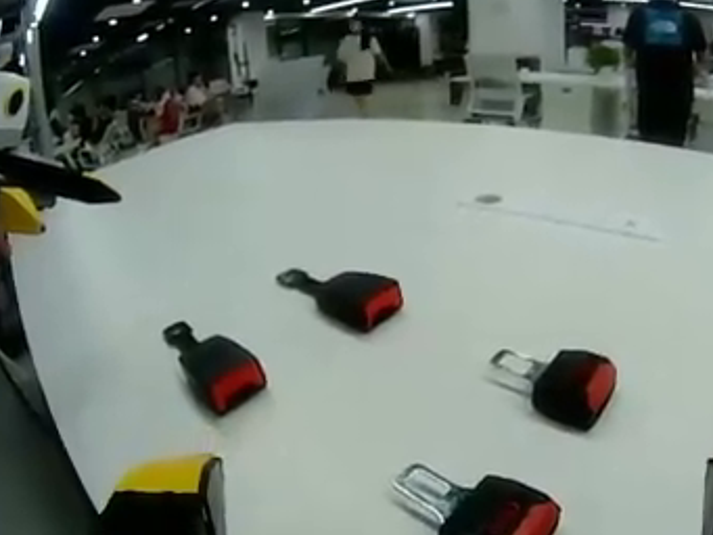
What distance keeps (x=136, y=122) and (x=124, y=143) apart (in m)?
0.343

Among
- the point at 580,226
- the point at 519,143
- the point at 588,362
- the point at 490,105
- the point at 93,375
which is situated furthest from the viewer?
the point at 490,105

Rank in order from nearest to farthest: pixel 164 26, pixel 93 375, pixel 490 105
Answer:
pixel 93 375 < pixel 490 105 < pixel 164 26

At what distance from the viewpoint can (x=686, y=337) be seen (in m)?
0.298

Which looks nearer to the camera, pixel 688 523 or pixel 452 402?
pixel 688 523

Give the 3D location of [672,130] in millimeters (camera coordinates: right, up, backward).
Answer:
(1831, 851, -2062)

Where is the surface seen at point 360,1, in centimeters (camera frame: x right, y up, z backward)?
(-12.1, 420.9, -616.0)

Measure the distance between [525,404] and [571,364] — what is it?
0.043 metres

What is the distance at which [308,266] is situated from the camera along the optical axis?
53.1 cm

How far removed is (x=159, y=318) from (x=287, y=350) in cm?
18.5

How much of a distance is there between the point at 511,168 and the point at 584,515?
0.740 metres

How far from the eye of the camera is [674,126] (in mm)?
2042

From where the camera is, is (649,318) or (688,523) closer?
(688,523)

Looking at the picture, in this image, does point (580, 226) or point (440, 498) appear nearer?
point (440, 498)

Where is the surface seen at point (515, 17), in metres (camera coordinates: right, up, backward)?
(1.729, 2.983, -4.398)

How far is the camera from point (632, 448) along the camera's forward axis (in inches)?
8.66

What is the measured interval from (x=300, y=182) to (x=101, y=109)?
263.17 inches

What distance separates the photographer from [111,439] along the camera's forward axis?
0.981 ft

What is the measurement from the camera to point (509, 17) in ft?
14.602

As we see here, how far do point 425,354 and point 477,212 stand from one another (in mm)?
337

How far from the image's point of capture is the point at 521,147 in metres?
0.988

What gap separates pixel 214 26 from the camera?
6383 mm

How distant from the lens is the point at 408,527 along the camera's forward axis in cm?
21.0
